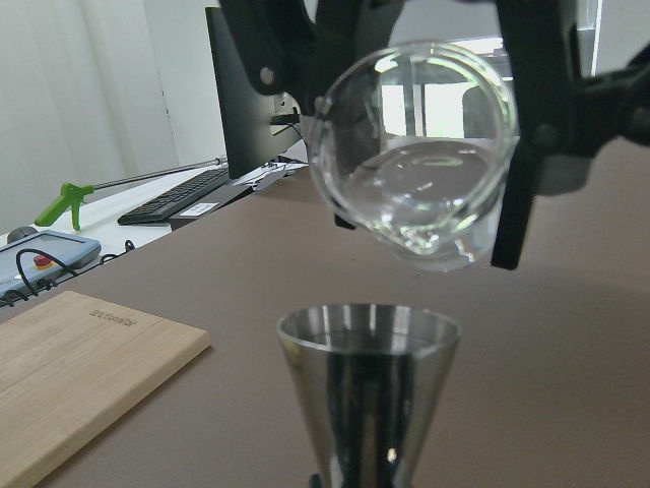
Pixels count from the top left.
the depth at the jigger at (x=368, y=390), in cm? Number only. 10.5
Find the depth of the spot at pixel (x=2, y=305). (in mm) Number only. 809
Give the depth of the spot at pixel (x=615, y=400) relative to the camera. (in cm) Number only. 35.5
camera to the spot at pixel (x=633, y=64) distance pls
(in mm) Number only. 105
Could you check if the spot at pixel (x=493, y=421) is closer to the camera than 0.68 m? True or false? True
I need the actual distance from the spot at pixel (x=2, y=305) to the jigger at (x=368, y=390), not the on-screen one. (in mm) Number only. 905
